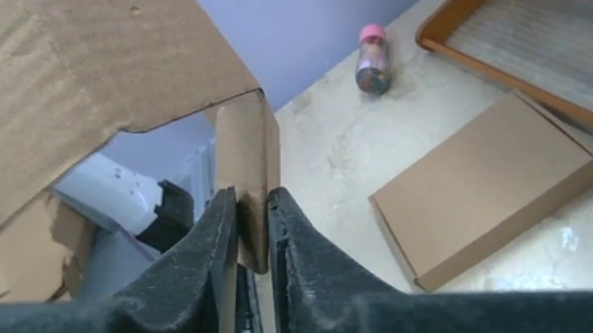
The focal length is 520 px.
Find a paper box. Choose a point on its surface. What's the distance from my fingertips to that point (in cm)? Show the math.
Where the fingertips would meet: pixel (253, 187), depth ≈ 15.0 cm
Paper box: pixel (511, 165), depth ≈ 50.7 cm
Ahead = object depth − fingertip depth = 50.7 − 15.0 = 35.7 cm
Right of the fingertips ≈ 25.0 cm
Down from the fingertips ≈ 1.7 cm
Straight-line distance = √(ahead² + right² + down²) = √(35.7² + 25.0² + 1.7²) = 43.6 cm
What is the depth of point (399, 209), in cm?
56.9
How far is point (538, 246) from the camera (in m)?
0.475
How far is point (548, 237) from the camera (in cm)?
47.4
